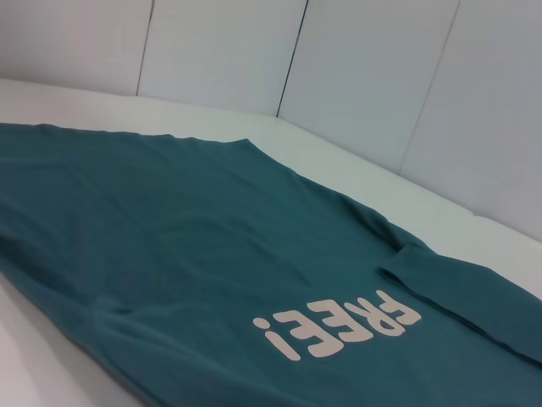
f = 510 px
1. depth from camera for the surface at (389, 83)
107.9 centimeters.
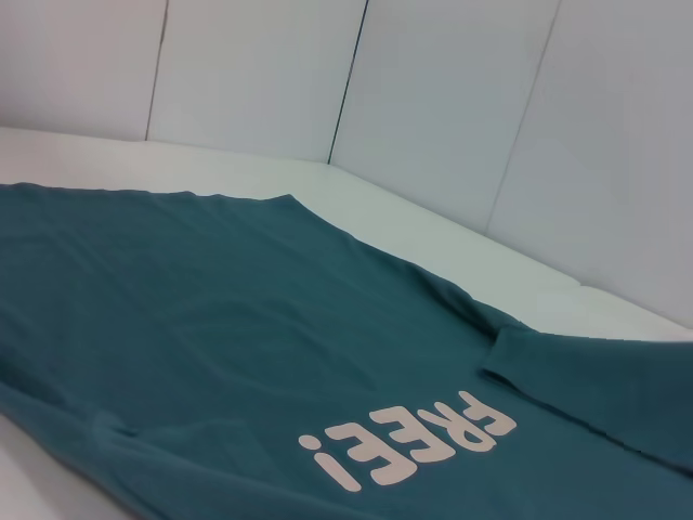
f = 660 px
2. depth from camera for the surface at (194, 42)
104.1 centimeters.
